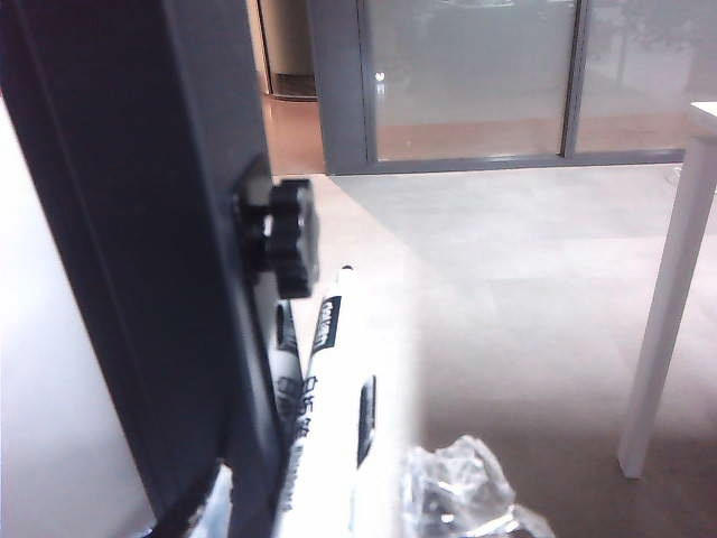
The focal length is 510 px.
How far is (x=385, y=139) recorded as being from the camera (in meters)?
2.70

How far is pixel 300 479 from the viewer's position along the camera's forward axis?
10.1 centimetres

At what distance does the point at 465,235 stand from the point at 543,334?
27.02 inches

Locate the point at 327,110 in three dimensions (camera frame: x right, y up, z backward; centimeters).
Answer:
(-19.2, 80.9, -262.9)

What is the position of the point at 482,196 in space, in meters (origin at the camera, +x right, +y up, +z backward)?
(0.565, 0.340, -2.453)

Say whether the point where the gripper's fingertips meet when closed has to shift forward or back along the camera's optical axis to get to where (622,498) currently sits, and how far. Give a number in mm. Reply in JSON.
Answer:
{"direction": "forward", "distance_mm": 944}

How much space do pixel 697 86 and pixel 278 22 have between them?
220.6 centimetres

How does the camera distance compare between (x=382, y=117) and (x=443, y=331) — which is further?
(x=382, y=117)

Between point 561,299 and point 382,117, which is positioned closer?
point 561,299

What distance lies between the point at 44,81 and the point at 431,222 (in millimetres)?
2194

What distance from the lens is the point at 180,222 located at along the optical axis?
0.08 m

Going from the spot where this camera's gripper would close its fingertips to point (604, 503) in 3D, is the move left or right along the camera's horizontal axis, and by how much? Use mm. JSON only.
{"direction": "right", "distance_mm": 492}

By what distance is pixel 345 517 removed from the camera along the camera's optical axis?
0.317 feet

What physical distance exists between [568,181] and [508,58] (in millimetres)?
670

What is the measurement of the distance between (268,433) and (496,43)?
267.6cm

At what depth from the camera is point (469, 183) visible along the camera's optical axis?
2612 millimetres

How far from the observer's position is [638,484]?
1064 millimetres

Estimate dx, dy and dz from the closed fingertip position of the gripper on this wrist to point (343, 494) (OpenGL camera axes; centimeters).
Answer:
(0.5, -0.7, -0.4)

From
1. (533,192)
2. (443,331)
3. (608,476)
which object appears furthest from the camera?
(533,192)

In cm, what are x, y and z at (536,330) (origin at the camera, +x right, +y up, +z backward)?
(51.3, -18.8, -152.9)

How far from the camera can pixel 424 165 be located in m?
2.74

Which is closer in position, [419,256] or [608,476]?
[608,476]

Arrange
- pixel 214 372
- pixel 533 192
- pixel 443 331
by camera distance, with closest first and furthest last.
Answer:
pixel 214 372, pixel 443 331, pixel 533 192

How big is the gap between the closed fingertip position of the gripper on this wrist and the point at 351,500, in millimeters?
12

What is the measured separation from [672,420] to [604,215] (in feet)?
3.90

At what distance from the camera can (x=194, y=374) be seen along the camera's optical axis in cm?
9.3

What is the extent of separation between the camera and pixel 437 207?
2363mm
